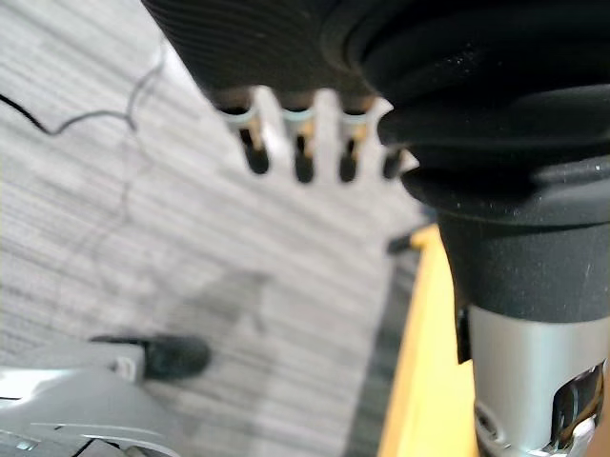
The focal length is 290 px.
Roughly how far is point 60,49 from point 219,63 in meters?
0.735

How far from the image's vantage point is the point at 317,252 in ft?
2.314

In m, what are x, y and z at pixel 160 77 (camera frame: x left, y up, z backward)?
(0.330, 0.346, -0.633)

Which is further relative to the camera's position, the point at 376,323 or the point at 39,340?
the point at 376,323

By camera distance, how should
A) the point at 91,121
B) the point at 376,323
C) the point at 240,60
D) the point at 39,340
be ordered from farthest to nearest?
the point at 376,323 → the point at 91,121 → the point at 39,340 → the point at 240,60

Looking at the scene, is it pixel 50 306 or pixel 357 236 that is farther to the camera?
pixel 357 236

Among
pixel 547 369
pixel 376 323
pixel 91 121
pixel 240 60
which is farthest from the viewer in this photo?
pixel 376 323

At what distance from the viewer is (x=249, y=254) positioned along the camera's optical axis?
2.065ft

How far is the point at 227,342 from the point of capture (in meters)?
0.564

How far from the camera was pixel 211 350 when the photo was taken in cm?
54.8

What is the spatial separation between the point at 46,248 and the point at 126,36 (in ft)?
1.562

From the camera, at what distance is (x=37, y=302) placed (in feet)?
1.510

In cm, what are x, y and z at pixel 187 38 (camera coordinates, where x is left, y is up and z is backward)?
(3.3, 5.2, -7.7)

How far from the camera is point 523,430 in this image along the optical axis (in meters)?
0.067

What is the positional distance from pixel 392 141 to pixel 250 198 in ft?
2.025

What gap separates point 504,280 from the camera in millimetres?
61

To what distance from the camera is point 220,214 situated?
2.054 ft

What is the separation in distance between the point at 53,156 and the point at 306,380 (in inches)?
25.21

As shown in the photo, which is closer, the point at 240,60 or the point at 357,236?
the point at 240,60

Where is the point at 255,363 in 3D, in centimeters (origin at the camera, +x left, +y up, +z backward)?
(11.3, -25.0, -57.7)

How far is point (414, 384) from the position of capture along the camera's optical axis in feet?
1.641

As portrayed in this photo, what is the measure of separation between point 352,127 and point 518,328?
0.114 m

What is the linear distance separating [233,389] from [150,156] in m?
0.489
